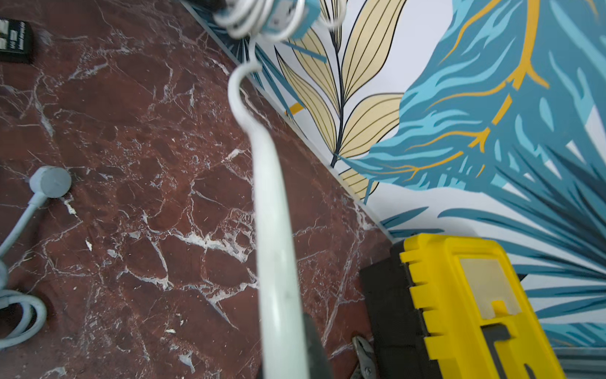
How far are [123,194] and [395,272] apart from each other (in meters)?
0.409

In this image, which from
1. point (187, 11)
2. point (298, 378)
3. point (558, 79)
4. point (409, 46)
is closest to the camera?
point (298, 378)

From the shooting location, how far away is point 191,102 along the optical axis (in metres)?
0.464

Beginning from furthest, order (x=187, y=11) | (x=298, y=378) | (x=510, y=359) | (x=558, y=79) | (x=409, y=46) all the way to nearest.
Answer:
(x=187, y=11), (x=409, y=46), (x=558, y=79), (x=510, y=359), (x=298, y=378)

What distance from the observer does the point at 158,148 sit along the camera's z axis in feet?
1.295

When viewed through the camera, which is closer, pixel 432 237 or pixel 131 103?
pixel 432 237

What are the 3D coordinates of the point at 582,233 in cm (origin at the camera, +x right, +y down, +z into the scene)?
(41.7, 6.1, 39.2)

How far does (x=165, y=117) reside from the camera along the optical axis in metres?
0.425

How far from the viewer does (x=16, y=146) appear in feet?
1.004

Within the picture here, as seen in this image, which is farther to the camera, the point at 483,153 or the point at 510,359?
the point at 483,153

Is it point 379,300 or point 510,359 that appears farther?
point 379,300

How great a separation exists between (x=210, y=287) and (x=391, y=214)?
403mm

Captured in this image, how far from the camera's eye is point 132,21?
48.0 cm

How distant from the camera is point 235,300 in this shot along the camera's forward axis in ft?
1.162

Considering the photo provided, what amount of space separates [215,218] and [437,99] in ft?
1.321

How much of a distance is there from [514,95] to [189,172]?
0.499 m

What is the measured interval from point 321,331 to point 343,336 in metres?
0.041

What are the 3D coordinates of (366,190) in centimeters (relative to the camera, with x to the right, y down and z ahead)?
(14.4, 0.1, 57.5)

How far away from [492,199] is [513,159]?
72 mm

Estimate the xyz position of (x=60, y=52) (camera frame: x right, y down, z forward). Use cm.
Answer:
(-40.0, -21.0, 38.5)

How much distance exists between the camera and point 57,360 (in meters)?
0.250

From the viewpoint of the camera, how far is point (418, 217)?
53.2 cm

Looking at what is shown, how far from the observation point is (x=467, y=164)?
17.13 inches
